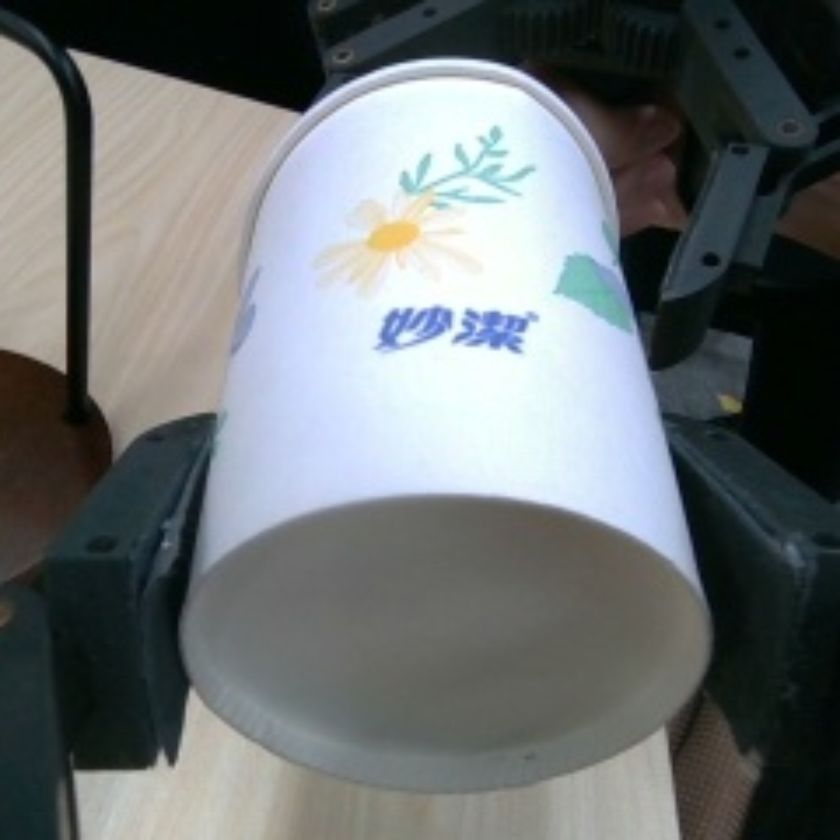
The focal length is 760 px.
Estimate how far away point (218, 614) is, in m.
0.069
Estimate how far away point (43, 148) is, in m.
0.395
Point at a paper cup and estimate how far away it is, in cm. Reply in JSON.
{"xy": [439, 435], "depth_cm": 6.1}
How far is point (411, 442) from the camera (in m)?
0.061
